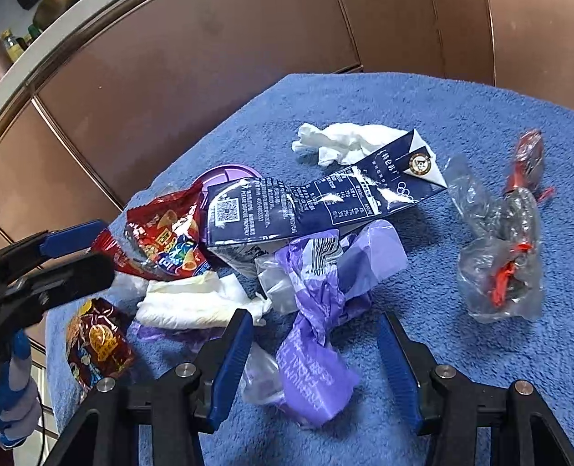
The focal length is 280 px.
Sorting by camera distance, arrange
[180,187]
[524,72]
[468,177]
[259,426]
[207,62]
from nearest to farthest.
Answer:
[259,426] < [468,177] < [180,187] < [207,62] < [524,72]

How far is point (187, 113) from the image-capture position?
0.45 meters

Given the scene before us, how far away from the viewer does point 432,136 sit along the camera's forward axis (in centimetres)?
20.9

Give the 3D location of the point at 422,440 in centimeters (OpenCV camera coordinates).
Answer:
(5.7, 9.1, 8.8)

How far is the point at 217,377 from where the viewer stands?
74 millimetres

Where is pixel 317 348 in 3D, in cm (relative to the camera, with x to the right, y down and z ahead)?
(1.2, 4.7, 10.6)

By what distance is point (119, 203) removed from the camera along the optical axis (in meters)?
0.48

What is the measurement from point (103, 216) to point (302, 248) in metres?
0.51

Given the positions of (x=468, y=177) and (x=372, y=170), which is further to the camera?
(x=468, y=177)

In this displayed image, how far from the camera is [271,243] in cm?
12.9

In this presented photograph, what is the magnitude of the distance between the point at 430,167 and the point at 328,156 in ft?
0.37

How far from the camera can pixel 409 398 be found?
0.216ft

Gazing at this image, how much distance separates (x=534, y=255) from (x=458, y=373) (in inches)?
3.09

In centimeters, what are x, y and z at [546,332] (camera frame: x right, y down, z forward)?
(12.6, 4.8, 8.7)

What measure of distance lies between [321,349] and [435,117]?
234mm

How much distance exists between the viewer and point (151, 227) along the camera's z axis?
0.574 feet

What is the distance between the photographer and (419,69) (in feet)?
1.90

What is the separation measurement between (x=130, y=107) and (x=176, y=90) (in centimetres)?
8.4

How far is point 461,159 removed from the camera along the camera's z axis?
178 millimetres

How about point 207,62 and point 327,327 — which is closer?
point 327,327

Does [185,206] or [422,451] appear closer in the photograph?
[422,451]

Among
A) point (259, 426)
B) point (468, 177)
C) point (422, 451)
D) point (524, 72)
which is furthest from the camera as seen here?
point (524, 72)

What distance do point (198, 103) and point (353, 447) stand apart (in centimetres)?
51.2
